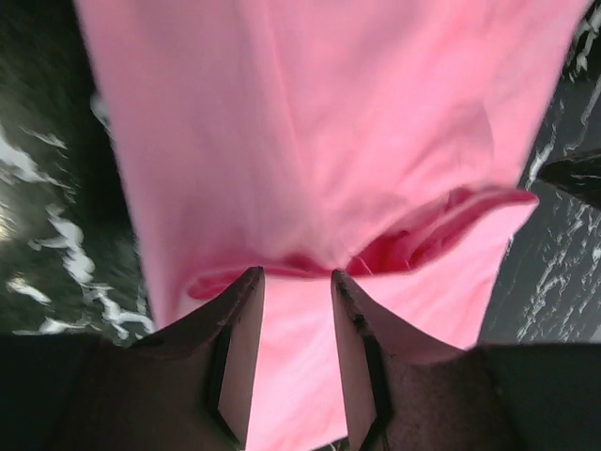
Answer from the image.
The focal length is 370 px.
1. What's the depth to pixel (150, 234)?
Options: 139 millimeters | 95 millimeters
139 millimeters
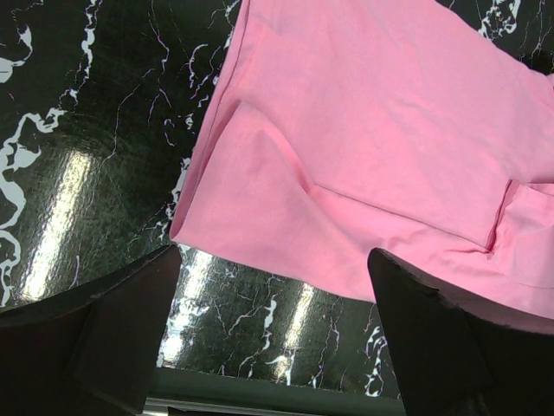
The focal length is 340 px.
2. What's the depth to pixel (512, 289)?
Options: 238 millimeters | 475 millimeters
475 millimeters
